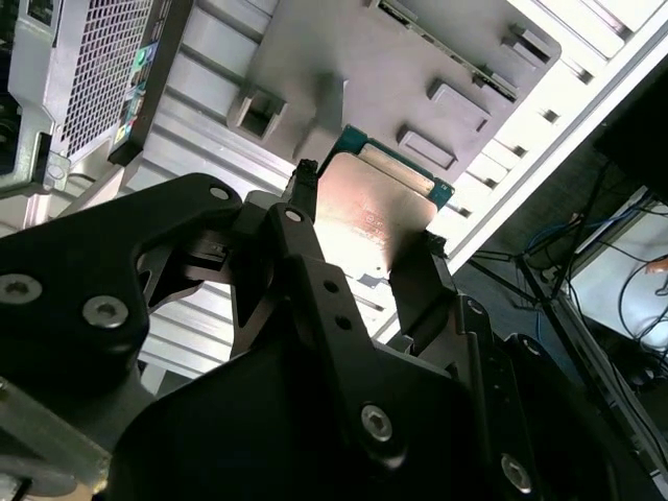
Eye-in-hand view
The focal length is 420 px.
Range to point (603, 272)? 134cm
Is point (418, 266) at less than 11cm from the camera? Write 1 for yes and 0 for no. 0
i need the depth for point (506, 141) 39cm
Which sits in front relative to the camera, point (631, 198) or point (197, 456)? point (197, 456)
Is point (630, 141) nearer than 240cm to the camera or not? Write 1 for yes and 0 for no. 1
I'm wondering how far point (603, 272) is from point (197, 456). 157cm
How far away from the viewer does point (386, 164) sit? 14cm
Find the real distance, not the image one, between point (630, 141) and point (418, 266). 129cm
